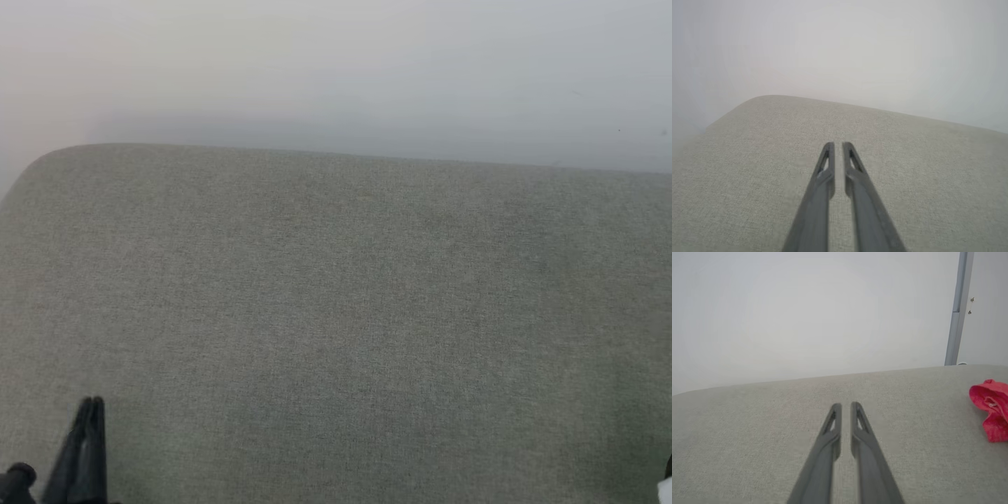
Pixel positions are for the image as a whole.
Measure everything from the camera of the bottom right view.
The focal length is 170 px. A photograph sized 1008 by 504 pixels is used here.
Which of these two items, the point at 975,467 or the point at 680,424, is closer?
the point at 975,467

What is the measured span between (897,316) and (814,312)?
26.5 cm

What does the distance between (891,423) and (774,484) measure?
0.608 feet

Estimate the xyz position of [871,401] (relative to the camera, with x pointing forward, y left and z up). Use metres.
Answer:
(0.323, -0.059, -0.045)

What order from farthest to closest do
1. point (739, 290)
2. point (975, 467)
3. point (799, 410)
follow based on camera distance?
point (739, 290) → point (799, 410) → point (975, 467)

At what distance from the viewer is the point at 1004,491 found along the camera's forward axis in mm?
169

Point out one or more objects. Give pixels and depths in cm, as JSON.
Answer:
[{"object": "grey metal post", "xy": [957, 311], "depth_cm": 52.2}]

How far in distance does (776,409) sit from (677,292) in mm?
555

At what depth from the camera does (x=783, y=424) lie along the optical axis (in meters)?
0.308

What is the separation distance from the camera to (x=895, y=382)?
37.3 cm

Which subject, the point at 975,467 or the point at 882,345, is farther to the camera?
the point at 882,345

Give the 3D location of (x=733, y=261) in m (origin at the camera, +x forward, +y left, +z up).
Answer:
(0.491, 0.312, 0.341)

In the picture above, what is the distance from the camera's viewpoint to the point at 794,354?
0.632 metres

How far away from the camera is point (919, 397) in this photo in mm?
314

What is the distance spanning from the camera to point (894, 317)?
54.5cm

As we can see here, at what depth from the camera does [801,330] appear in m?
0.586

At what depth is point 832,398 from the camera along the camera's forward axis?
356 mm

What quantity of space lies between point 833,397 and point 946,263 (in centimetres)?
48.3
